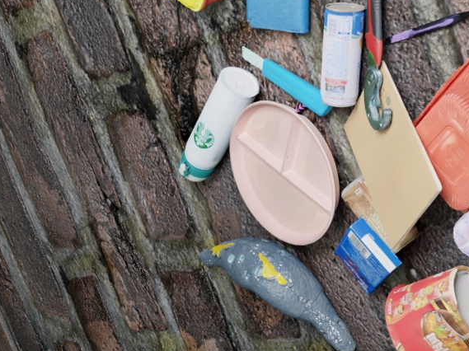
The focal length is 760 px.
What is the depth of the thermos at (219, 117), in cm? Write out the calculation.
Edges: (246, 70), (190, 181)
Physical span parallel to the image plane ≈ 20.4 cm
Span in pixels = √((246 - 190)² + (181 - 70)²) = 124 px
Depth = focal length × physical span / span in pixels = 760 × 20.4 / 124 = 125.0 cm
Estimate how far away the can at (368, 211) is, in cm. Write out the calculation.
Edges: (348, 185), (408, 243)
Physical span parallel to the image plane ≈ 12.1 cm
Span in pixels = √((408 - 348)² + (243 - 185)²) = 83 px
Depth = focal length × physical span / span in pixels = 760 × 12.1 / 83 = 110.8 cm
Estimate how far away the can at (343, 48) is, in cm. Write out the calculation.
Edges: (345, 2), (337, 107)
Physical span parallel to the image plane ≈ 14.4 cm
Span in pixels = √((345 - 337)² + (107 - 2)²) = 105 px
Depth = focal length × physical span / span in pixels = 760 × 14.4 / 105 = 104.2 cm
